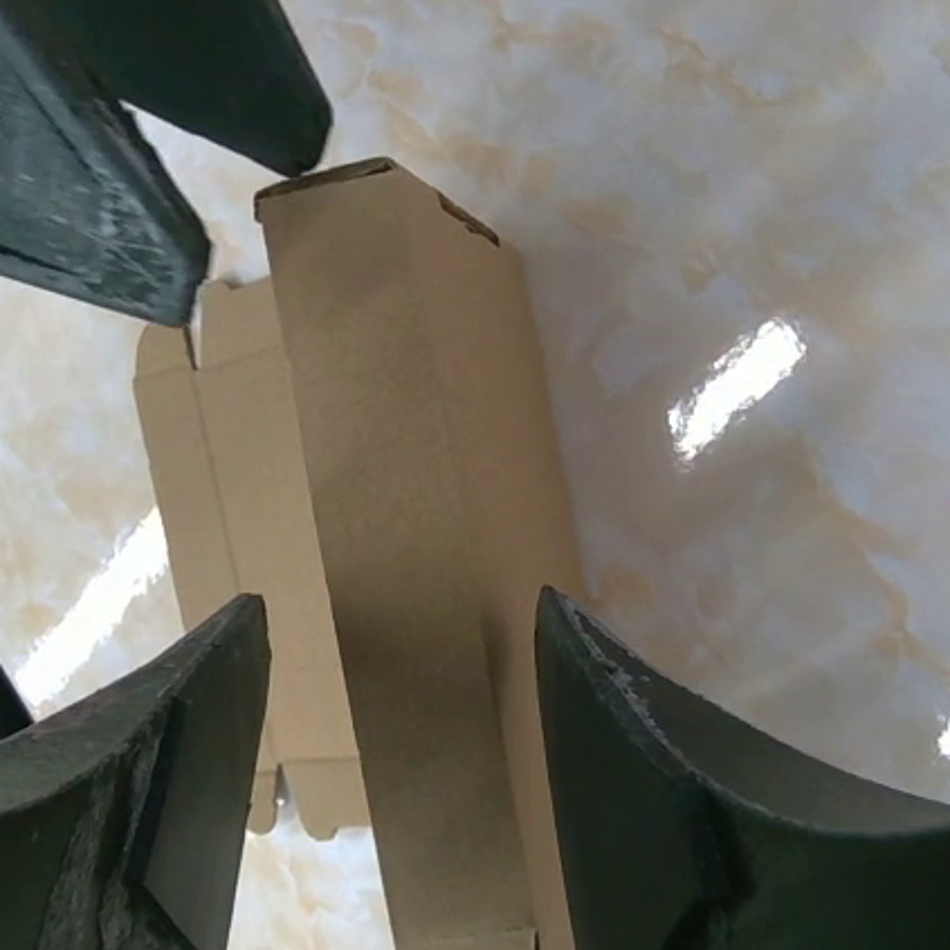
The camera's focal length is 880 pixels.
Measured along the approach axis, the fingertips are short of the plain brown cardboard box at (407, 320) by 33 mm.
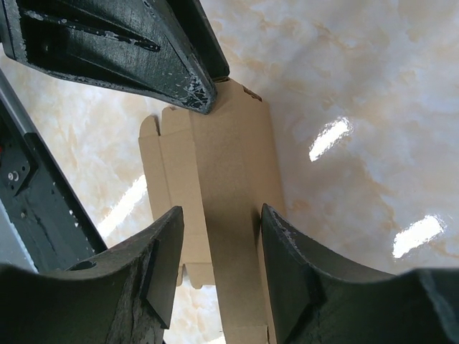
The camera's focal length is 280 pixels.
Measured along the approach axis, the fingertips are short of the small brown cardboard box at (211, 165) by 14 mm.
